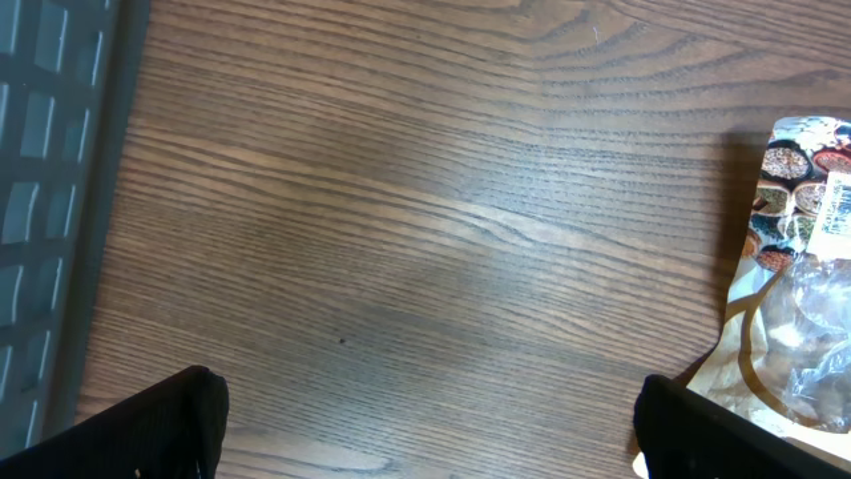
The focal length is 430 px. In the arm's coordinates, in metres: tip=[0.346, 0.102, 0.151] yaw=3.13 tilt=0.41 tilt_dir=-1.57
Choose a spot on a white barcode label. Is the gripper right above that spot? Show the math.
White barcode label: pixel (829, 245)
Where the gripper would land: (426, 286)
Offset right in the picture ~ 0.191 m
Offset up in the picture ~ 0.028 m
Picture right, in the arm's axes = (cos(yaw), sin(yaw)) = (cos(3.13), sin(3.13)) = (-1.000, 0.012)
Picture up, in the arm's axes = (-sin(yaw), cos(yaw)) = (-0.012, -1.000)
Move = offset right * picture right + offset up * picture up = 0.191 * (-1.000, 0.012) + 0.028 * (-0.012, -1.000) = (-0.191, -0.026) m
New position = tip + move = (0.346, 0.102) + (-0.191, -0.026) = (0.155, 0.076) m
Distance to move = sqrt((-0.191)**2 + (-0.026)**2) = 0.193 m
Lined up (within 0.02 m)? 0.193 >= 0.02, so no
